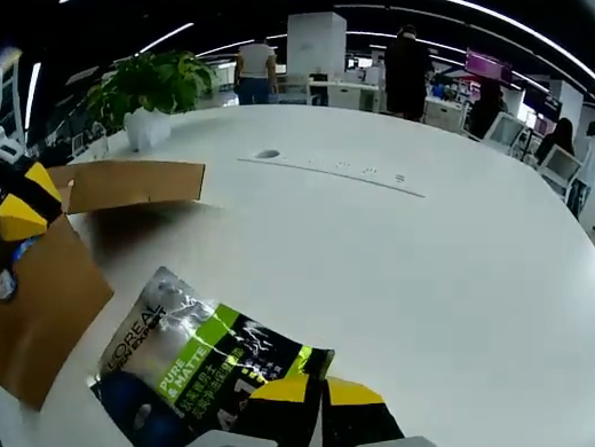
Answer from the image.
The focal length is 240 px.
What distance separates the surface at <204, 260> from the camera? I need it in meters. 0.198 m.
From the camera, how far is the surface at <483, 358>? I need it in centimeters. Its depth is about 10.9 cm.
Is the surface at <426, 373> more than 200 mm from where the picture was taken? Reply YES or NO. NO
